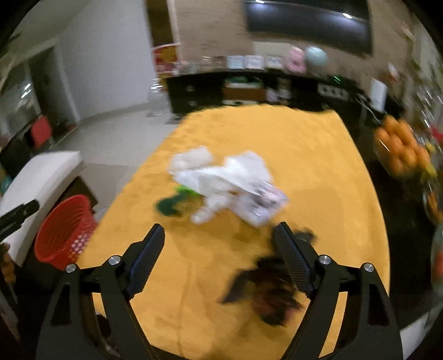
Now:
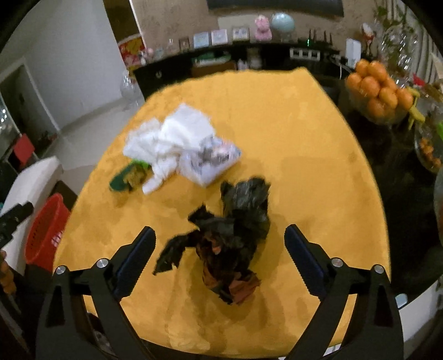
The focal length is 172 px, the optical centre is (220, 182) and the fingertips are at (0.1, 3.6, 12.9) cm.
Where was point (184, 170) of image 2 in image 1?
[237, 208]
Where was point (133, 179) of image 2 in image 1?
[183, 206]
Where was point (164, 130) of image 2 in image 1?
[229, 171]
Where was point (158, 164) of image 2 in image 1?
[212, 199]
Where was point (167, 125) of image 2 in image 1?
[231, 167]
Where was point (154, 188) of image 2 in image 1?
[206, 220]
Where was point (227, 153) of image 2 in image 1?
[276, 198]
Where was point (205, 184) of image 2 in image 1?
[256, 224]
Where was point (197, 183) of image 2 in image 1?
[249, 222]
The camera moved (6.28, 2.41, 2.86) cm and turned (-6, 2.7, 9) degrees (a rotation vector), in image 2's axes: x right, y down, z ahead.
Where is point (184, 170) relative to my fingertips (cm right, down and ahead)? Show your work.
Same point in image 1: (237, 208)
Lens distortion: small
Without the rotation = (237, 208) rotated by (6, -2.7, -9) degrees = (231, 188)
Parallax in x = 231 - 184 = 47 px
Pixels from centre = 231 - 220 = 11 px
Depth = (focal length · move right - pixels from centre · move ahead) / parallax = (172 · 6.28 - 11 · 2.86) / 47 = (1080.16 - 31.46) / 47 = 1048.7 / 47 = 22.3 cm
Right of the camera = (x - centre x) · depth / focal length = (184 - 220) · 22.3 / 172 = -4.7 cm
Down from the camera = (y - centre y) · depth / focal length = (170 - 182) · 22.3 / 172 = -1.6 cm
Offset = (right, down, depth) - fingertips = (-4.7, -1.6, 22.3) - (0.1, 3.6, 12.9) = (-4.8, -5.2, 9.4) cm
Between the fingers? no
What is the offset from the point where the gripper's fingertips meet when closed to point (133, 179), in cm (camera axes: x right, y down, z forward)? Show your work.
Same point in image 1: (183, 206)
Lens distortion: too large to triangulate
Depth ≈ 22.6 cm
Right of the camera ≈ -12.6 cm
Down from the camera ≈ -0.5 cm
Offset = (right, down, depth) - fingertips = (-12.6, -0.5, 22.6) - (0.1, 3.6, 12.9) = (-12.7, -4.1, 9.7) cm
Between the fingers? no
